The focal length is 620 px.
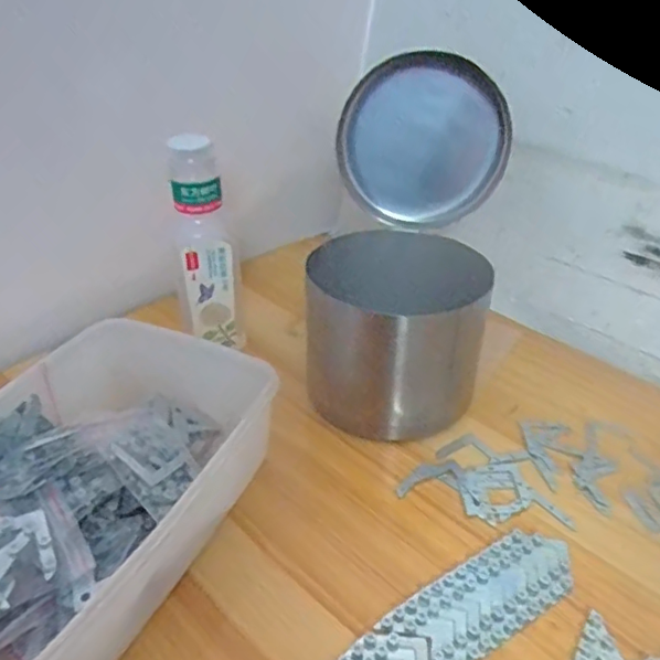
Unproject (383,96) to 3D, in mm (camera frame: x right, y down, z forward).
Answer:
(45, -196, 523)

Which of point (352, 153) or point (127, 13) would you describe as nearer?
point (127, 13)

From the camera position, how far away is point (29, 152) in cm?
36.5

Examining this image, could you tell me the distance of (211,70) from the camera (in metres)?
0.509

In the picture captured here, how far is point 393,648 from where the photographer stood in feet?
1.225

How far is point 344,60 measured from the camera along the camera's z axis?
0.665m

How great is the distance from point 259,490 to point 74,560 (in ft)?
0.688

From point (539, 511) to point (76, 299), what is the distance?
454 mm

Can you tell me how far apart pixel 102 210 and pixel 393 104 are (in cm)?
26.0

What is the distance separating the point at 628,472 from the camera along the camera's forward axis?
487 mm

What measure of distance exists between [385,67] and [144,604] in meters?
0.435

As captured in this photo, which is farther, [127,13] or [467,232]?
[467,232]

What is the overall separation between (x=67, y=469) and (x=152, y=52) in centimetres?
28.7

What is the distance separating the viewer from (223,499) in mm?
427

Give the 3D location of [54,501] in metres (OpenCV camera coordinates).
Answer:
(-0.175, 0.109, 0.396)

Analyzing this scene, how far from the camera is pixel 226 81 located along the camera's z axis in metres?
0.537

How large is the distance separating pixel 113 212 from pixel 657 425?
1.659 feet

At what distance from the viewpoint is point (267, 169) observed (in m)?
0.674

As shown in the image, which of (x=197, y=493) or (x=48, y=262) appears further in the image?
(x=48, y=262)

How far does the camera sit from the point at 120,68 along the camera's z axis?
398 millimetres

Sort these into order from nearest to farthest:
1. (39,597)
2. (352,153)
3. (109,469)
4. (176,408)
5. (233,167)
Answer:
(39,597)
(109,469)
(176,408)
(352,153)
(233,167)

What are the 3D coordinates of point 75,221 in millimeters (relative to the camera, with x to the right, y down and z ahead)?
(-203, -87, 497)

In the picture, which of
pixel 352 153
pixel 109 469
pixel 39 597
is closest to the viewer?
pixel 39 597
